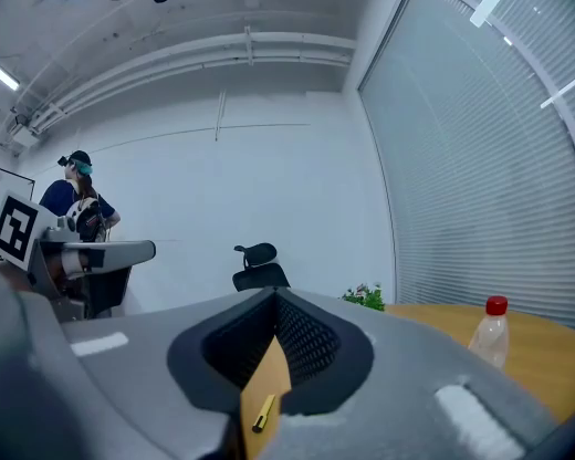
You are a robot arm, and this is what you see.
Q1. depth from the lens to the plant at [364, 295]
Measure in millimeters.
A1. 480 mm

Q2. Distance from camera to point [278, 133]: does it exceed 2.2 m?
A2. no

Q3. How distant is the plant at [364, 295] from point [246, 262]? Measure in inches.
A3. 30.7 in

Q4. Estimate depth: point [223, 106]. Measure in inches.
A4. 50.8 in

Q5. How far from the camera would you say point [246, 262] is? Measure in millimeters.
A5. 1075 mm

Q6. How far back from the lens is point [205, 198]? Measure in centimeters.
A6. 123.9 cm

